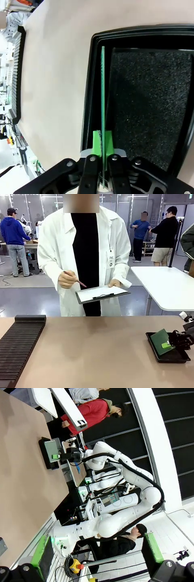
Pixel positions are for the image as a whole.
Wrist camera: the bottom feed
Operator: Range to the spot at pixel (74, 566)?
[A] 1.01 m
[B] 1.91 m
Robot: [A]
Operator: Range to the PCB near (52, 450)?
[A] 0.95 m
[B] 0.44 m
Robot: [A]
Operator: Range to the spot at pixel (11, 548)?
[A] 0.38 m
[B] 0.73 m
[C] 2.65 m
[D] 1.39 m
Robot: [A]
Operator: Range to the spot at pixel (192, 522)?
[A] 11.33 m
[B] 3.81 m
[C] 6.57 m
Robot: [B]
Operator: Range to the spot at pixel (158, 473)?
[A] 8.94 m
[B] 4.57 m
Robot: [B]
